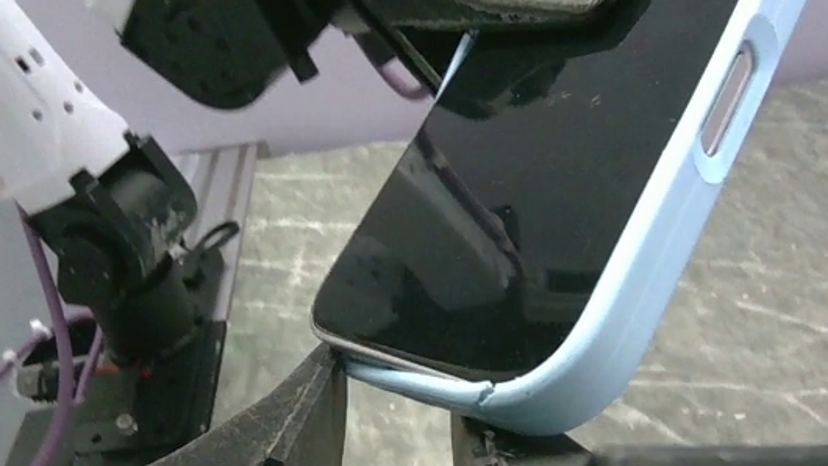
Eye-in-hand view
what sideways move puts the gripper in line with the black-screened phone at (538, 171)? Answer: 2.3 centimetres to the right.
